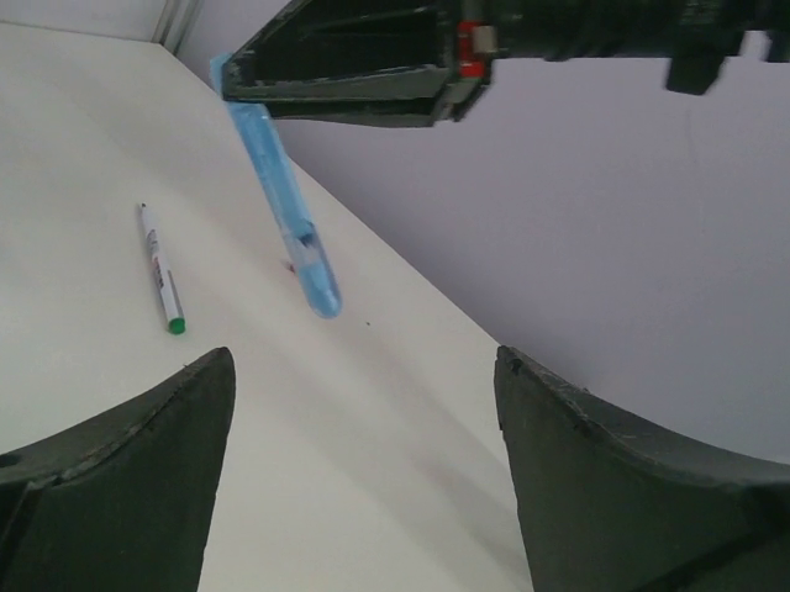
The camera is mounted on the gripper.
Q1. Please find the distance between the light blue pen located at (249,114) and the gripper's fingertips. A rough figure will do. Tell me briefly.
A1. 0.11 m, roughly.

Q2. Does the white pen located at (158,262) lie closer than 0.42 m to the tips of the claw?
A2. yes

